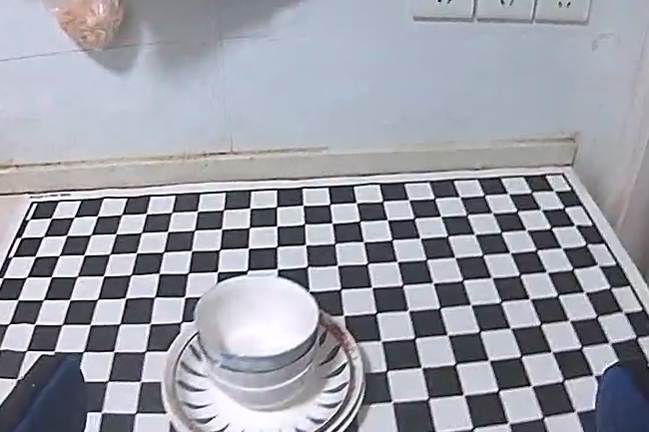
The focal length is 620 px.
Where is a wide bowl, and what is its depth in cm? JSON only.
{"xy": [257, 320], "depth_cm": 62.5}
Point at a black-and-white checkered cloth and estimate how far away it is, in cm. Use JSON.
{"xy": [484, 298], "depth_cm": 82.5}
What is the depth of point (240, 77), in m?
0.955
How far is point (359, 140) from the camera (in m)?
1.043
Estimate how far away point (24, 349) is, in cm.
73.4
